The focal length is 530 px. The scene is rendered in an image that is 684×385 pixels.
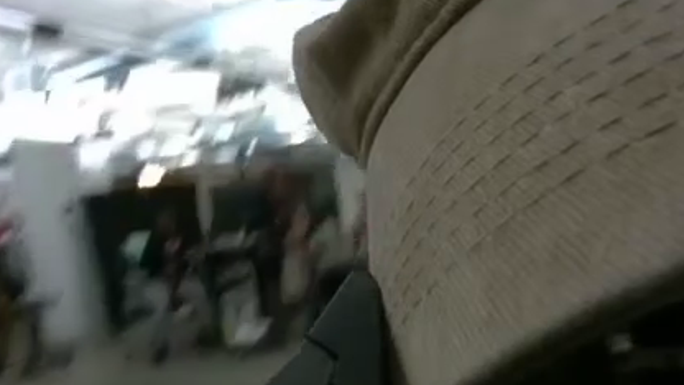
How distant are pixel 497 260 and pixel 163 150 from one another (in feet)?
15.300

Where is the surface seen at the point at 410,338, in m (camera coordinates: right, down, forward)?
(0.011, 0.022, 0.081)

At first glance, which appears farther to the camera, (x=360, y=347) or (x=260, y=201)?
(x=260, y=201)

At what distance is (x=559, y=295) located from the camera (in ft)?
0.210

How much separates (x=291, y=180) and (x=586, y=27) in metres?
4.286

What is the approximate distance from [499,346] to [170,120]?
4.657 metres

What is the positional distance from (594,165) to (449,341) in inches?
1.21

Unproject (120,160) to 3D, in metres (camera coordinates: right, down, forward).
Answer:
(-1.851, -0.266, 4.468)

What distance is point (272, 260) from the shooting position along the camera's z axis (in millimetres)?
4360

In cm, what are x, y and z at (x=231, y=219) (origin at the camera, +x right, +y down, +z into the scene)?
(-90.4, 22.4, 435.3)

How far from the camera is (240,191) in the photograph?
4.349 meters

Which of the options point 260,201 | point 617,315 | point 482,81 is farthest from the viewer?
point 260,201

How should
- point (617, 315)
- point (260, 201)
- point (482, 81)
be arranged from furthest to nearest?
point (260, 201) → point (482, 81) → point (617, 315)

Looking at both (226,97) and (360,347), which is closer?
(360,347)

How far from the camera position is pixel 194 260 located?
437.4 cm

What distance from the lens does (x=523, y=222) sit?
7.2 centimetres

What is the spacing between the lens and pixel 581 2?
0.080 meters

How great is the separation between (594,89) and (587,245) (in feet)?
0.074

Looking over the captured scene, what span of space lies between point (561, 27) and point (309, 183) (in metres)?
4.268

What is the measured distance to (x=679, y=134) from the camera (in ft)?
0.209

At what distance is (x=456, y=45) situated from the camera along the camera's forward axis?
0.312 ft

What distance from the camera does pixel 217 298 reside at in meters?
4.386
